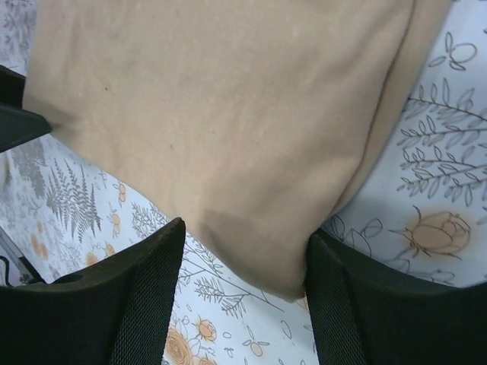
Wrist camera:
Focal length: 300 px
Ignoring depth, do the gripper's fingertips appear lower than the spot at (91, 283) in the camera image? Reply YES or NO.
NO

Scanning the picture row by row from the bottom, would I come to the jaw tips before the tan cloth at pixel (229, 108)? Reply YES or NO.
YES

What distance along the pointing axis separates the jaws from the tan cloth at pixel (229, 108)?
5.3 cm

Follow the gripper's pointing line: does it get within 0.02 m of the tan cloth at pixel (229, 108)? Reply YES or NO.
NO

